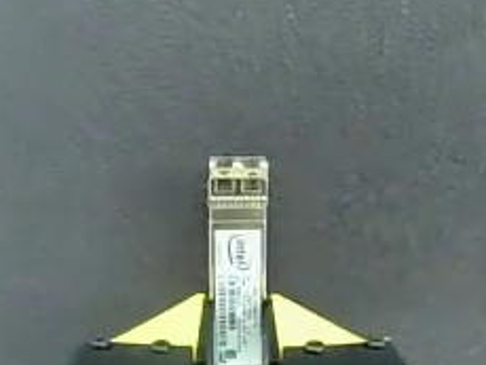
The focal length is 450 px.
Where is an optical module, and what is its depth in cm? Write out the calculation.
Location: (237, 273)
Edges: (210, 267), (265, 267)
Size in pixels = 265 - 210 = 55 px
True size ≈ 1.4 cm
Distance = focal length · true size / size in pixels = 450 · 1.4 / 55 = 11.5 cm
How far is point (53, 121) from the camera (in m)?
0.121
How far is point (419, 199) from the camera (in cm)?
11.2
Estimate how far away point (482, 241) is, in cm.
10.9
